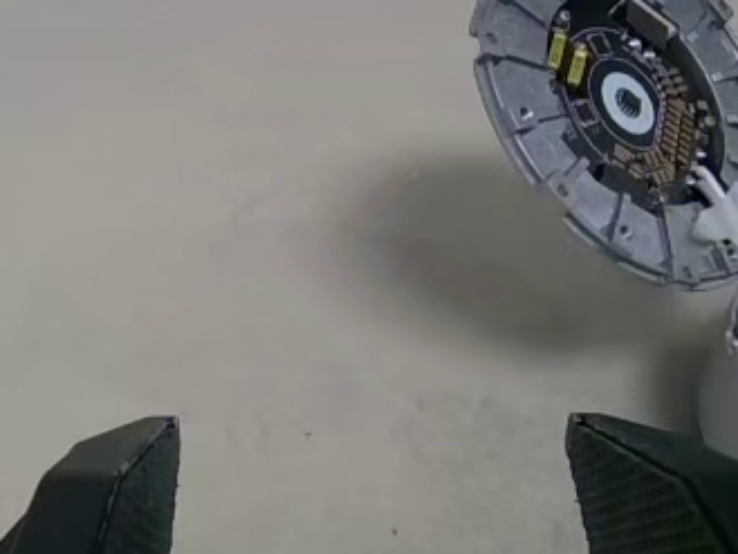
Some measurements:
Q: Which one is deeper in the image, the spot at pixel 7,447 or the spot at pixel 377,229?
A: spot at pixel 377,229
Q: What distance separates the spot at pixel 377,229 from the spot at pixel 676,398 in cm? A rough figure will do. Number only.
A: 9
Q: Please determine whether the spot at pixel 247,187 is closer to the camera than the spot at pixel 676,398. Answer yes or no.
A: no
